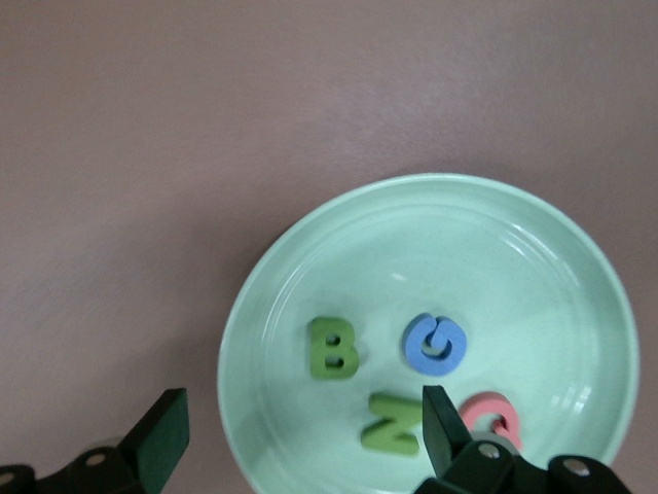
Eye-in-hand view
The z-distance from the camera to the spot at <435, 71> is seven inches.
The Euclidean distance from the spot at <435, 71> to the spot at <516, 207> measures three inches.
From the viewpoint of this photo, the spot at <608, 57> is seven inches away.
